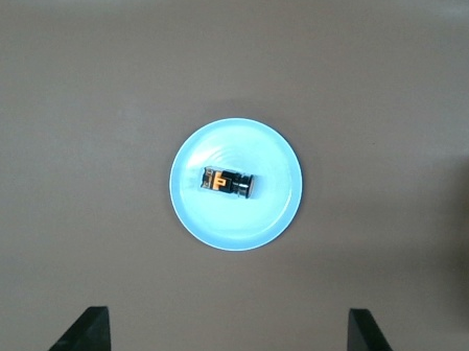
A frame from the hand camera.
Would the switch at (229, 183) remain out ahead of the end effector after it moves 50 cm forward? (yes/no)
No
